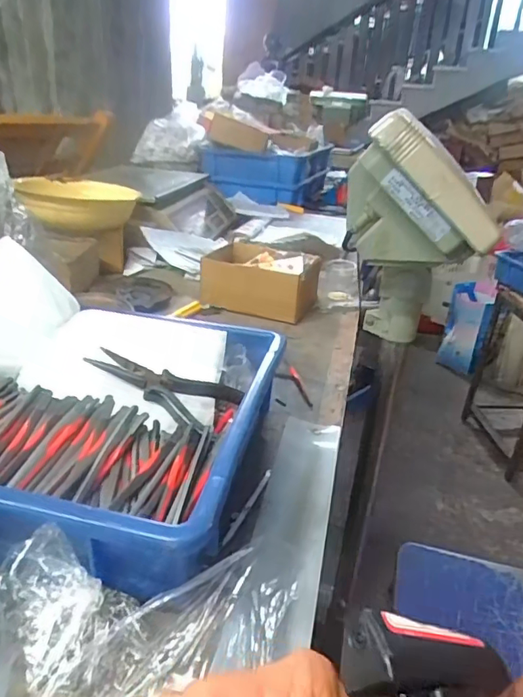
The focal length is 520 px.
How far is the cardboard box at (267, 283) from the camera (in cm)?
76.3
